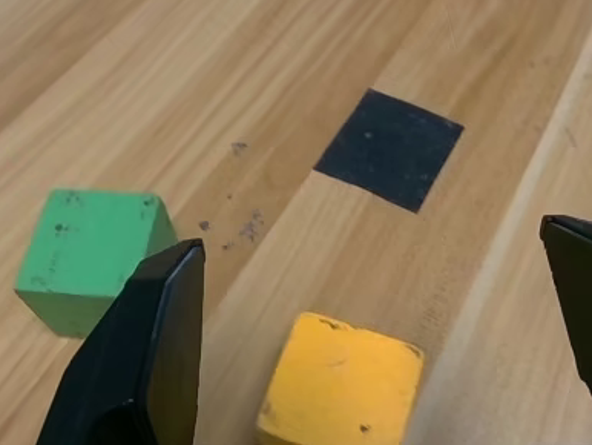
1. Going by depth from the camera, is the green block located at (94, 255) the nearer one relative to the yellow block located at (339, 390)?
No
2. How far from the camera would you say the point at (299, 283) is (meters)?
0.231 m
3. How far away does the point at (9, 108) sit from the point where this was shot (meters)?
0.288 m
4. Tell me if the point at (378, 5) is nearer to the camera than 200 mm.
No
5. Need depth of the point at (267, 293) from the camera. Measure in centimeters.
22.8 cm
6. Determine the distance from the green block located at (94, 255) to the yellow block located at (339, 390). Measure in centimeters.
9.0 cm
